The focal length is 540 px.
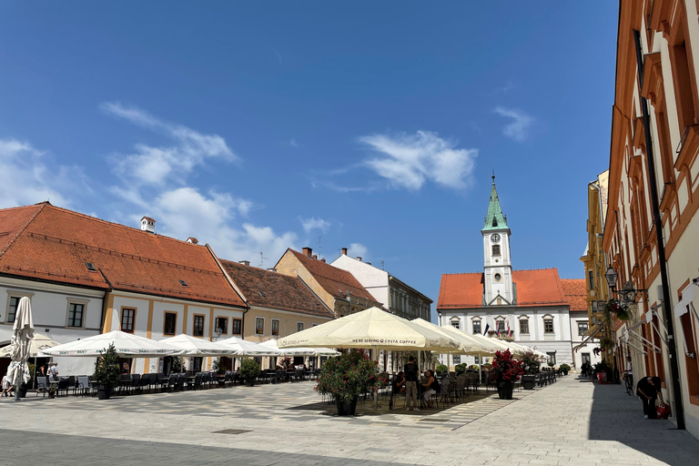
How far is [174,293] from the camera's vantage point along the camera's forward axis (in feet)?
112

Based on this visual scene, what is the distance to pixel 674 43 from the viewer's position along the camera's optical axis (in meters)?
8.18

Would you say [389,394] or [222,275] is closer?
[389,394]

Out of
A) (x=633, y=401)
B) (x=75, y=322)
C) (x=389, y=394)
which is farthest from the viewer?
(x=75, y=322)

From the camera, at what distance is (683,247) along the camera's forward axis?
29.0ft

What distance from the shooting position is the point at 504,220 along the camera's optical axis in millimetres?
71312

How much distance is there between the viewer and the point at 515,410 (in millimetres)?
17031

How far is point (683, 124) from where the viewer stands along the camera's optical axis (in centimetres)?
798

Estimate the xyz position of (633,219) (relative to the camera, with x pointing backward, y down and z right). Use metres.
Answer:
(-16.89, -0.41, 8.88)

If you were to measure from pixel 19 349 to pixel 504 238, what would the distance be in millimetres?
59956

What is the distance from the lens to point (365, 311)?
16312 millimetres

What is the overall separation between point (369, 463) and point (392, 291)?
5877cm

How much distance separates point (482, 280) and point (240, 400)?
55506mm

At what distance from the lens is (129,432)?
1120 centimetres

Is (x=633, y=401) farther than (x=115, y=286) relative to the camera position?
No

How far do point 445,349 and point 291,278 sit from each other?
114ft

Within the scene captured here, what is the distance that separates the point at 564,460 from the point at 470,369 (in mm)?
38297

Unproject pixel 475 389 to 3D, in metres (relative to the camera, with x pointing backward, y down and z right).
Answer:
(-25.64, 7.40, 5.97)

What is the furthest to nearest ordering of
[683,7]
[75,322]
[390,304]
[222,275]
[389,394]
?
[390,304], [222,275], [75,322], [389,394], [683,7]

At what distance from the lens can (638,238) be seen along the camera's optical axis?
16.1 m

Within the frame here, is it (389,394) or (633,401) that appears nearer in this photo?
(633,401)

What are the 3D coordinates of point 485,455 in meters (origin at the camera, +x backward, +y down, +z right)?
(-8.63, 3.55, 2.17)

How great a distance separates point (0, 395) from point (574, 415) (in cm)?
2142
